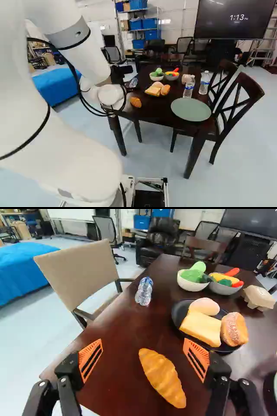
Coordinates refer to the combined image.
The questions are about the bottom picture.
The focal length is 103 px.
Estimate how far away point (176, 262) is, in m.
0.85
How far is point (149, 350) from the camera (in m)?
0.26
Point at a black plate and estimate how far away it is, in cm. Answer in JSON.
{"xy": [177, 313], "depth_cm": 39.9}
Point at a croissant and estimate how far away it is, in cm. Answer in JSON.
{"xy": [162, 377], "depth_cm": 21.0}
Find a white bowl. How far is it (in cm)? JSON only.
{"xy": [189, 285], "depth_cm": 50.2}
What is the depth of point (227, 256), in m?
2.47
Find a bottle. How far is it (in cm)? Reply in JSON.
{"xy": [144, 291], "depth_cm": 42.6}
